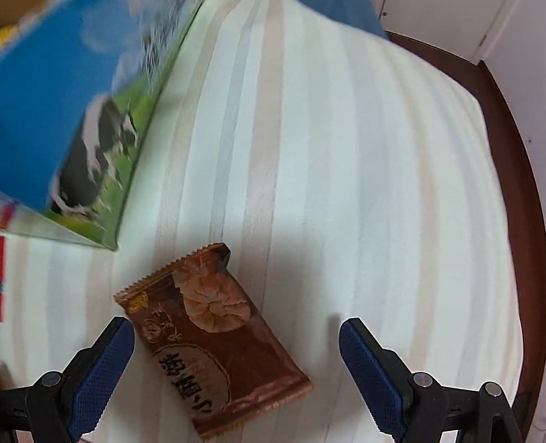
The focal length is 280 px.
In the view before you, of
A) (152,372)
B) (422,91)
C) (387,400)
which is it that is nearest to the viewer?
(387,400)

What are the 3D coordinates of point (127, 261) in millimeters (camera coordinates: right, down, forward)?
(-78, 21, 134)

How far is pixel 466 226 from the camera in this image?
160 mm

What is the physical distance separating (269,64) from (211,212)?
0.121 metres

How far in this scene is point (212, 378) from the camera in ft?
0.365

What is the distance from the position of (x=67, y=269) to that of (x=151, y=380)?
8.2 centimetres

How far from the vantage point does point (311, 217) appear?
149 millimetres

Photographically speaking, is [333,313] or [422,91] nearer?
[333,313]

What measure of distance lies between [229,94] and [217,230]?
0.306 ft

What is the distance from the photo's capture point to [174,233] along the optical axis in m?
0.140

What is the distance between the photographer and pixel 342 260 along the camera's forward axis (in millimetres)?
144

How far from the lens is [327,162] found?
15.9 centimetres

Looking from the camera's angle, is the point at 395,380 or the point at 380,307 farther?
the point at 380,307

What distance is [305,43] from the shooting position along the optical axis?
7.70 inches

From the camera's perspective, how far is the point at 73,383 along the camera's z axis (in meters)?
0.055

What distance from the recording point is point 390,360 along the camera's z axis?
0.268 ft

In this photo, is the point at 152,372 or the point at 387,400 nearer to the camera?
the point at 387,400

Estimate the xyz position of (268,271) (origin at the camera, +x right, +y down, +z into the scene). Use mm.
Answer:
(-2, 26, 140)

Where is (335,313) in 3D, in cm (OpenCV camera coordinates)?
(3.4, 4.8, 13.7)

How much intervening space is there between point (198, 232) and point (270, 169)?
0.054 meters

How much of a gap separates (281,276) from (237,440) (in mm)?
97

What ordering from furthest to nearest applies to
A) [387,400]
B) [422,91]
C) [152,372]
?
[422,91], [152,372], [387,400]

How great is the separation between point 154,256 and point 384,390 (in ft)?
0.406
